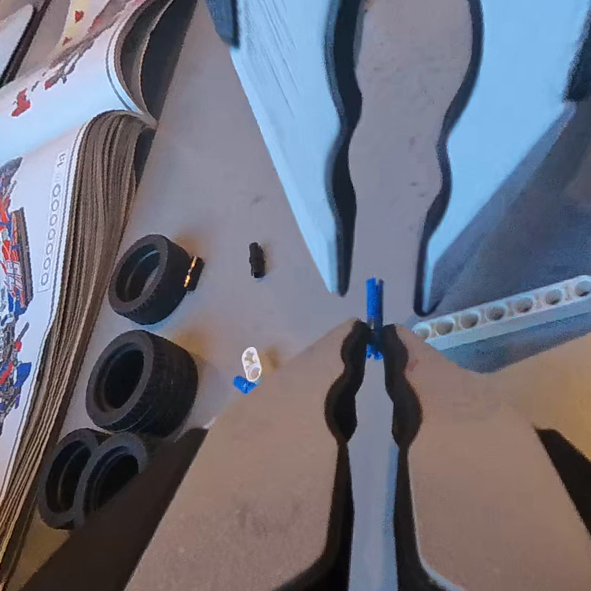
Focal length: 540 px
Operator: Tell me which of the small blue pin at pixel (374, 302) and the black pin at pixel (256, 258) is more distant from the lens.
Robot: black pin
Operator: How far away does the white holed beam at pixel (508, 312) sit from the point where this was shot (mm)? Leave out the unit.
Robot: 150
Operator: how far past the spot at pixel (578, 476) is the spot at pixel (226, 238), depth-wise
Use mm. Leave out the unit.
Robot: 191
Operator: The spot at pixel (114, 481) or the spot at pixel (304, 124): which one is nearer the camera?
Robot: spot at pixel (304, 124)
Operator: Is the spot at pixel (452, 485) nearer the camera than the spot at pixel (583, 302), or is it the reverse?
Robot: spot at pixel (452, 485)
